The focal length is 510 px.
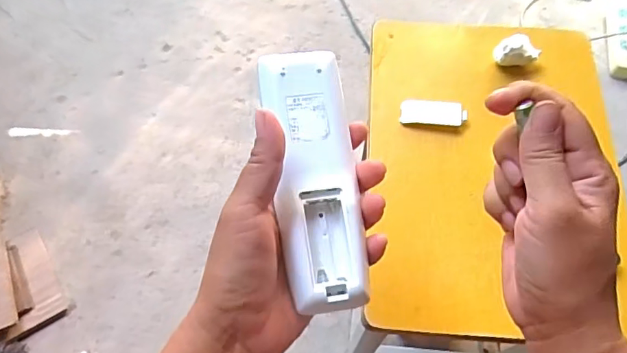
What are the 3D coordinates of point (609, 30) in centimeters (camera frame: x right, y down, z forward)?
(63.2, -31.1, 108.5)

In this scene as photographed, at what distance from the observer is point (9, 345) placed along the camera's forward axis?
0.807 meters

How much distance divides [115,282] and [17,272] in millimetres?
158

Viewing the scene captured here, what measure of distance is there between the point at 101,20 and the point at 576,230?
112.3 centimetres

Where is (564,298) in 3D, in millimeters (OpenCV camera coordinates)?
(121, 59, 245)

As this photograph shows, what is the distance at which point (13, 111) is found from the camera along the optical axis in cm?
102.5

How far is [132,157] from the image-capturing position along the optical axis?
98.9 cm

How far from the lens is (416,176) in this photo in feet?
1.560

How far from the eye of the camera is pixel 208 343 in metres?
0.262

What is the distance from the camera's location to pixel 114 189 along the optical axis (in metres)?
0.962

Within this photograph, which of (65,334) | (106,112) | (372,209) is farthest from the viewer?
(106,112)

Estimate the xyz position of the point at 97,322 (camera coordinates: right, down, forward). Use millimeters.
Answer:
(-359, 243, 846)

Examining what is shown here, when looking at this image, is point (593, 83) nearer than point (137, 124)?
Yes

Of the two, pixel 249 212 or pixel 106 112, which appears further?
pixel 106 112

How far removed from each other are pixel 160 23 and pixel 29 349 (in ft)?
2.271

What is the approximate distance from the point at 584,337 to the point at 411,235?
8.32 inches

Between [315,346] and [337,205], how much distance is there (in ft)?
1.896

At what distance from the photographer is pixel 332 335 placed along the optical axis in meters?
0.820

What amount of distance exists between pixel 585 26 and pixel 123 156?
1010 mm

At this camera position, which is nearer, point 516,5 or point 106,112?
point 106,112

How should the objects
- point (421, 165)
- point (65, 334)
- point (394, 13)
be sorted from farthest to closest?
point (394, 13), point (65, 334), point (421, 165)

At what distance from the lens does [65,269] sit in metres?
0.877

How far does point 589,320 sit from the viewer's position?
0.246m
